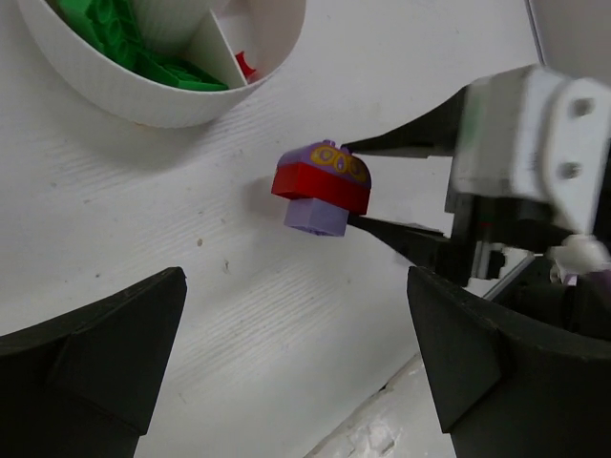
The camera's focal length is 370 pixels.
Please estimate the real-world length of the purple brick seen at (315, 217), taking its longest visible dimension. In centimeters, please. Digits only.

4.3

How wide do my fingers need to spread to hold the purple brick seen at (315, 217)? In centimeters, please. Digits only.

2.2

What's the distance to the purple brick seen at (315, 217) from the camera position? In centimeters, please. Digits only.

24.4

